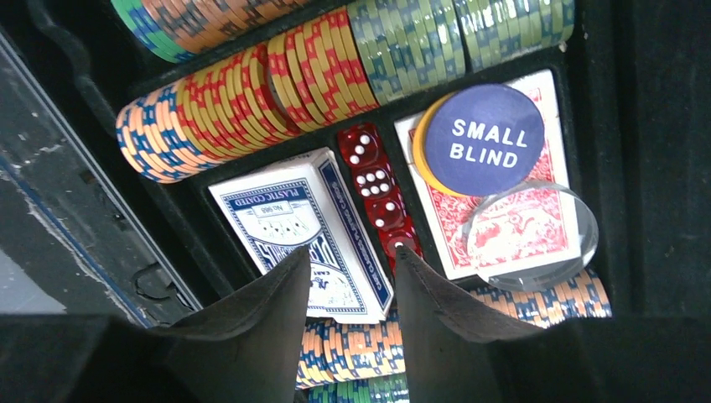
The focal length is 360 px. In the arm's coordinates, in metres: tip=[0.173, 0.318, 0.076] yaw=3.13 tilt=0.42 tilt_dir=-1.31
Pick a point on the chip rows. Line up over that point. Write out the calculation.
Chip rows: pixel (252, 109)
Going straight down, the gripper lands at: (358, 215)
Gap right in the image ~ -0.039 m
Gap up in the image ~ 0.055 m
Image right, in the arm's axes = (cos(yaw), sin(yaw)) = (cos(3.13), sin(3.13)) = (-1.000, 0.012)
Image up, in the arm's axes = (-sin(yaw), cos(yaw)) = (-0.012, -1.000)
Move = gap right * image right + gap up * image up = -0.039 * (-1.000, 0.012) + 0.055 * (-0.012, -1.000) = (0.038, -0.055) m
Goal = tip + move = (0.173, 0.318) + (0.038, -0.055) = (0.211, 0.263) m
Length of the move = sqrt(0.038**2 + (-0.055)**2) = 0.067 m
Lined up already (within 0.02 m)? 0.067 >= 0.02, so no
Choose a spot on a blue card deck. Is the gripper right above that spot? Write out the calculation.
Blue card deck: pixel (302, 227)
Going straight down, the gripper lands at: (358, 215)
Gap right in the image ~ -0.026 m
Gap up in the image ~ -0.003 m
Image right, in the arm's axes = (cos(yaw), sin(yaw)) = (cos(3.13), sin(3.13)) = (-1.000, 0.012)
Image up, in the arm's axes = (-sin(yaw), cos(yaw)) = (-0.012, -1.000)
Move = gap right * image right + gap up * image up = -0.026 * (-1.000, 0.012) + (-0.003) * (-0.012, -1.000) = (0.026, 0.003) m
Goal = tip + move = (0.173, 0.318) + (0.026, 0.003) = (0.199, 0.321) m
Length of the move = sqrt(0.026**2 + 0.003**2) = 0.026 m
Lined up (within 0.02 m)? 0.026 >= 0.02, so no
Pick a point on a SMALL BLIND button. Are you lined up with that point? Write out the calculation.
SMALL BLIND button: pixel (485, 138)
Going straight down, the gripper lands at: (358, 215)
Gap right in the image ~ 0.053 m
Gap up in the image ~ 0.043 m
Image right, in the arm's axes = (cos(yaw), sin(yaw)) = (cos(3.13), sin(3.13)) = (-1.000, 0.012)
Image up, in the arm's axes = (-sin(yaw), cos(yaw)) = (-0.012, -1.000)
Move = gap right * image right + gap up * image up = 0.053 * (-1.000, 0.012) + 0.043 * (-0.012, -1.000) = (-0.054, -0.042) m
Goal = tip + move = (0.173, 0.318) + (-0.054, -0.042) = (0.119, 0.276) m
Length of the move = sqrt((-0.054)**2 + (-0.042)**2) = 0.068 m
Lined up (within 0.02 m)? 0.068 >= 0.02, so no
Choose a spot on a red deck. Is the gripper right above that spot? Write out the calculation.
Red deck: pixel (549, 109)
Going straight down, the gripper lands at: (358, 215)
Gap right in the image ~ 0.077 m
Gap up in the image ~ 0.053 m
Image right, in the arm's axes = (cos(yaw), sin(yaw)) = (cos(3.13), sin(3.13)) = (-1.000, 0.012)
Image up, in the arm's axes = (-sin(yaw), cos(yaw)) = (-0.012, -1.000)
Move = gap right * image right + gap up * image up = 0.077 * (-1.000, 0.012) + 0.053 * (-0.012, -1.000) = (-0.078, -0.052) m
Goal = tip + move = (0.173, 0.318) + (-0.078, -0.052) = (0.095, 0.266) m
Length of the move = sqrt((-0.078)**2 + (-0.052)**2) = 0.094 m
Lined up (within 0.02 m)? 0.094 >= 0.02, so no
